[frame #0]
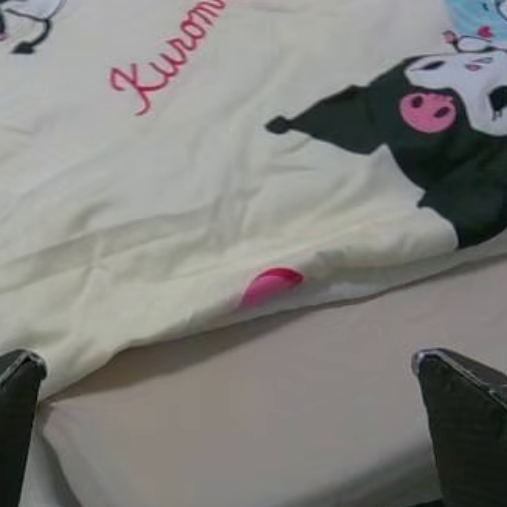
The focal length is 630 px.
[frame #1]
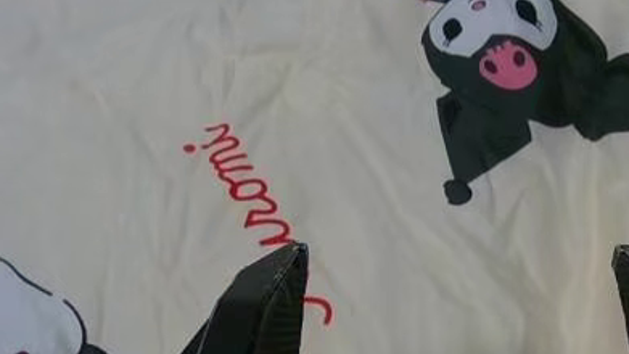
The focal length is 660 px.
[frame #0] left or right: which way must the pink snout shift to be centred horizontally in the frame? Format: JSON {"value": "left"}
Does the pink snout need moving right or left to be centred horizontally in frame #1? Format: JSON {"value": "left"}
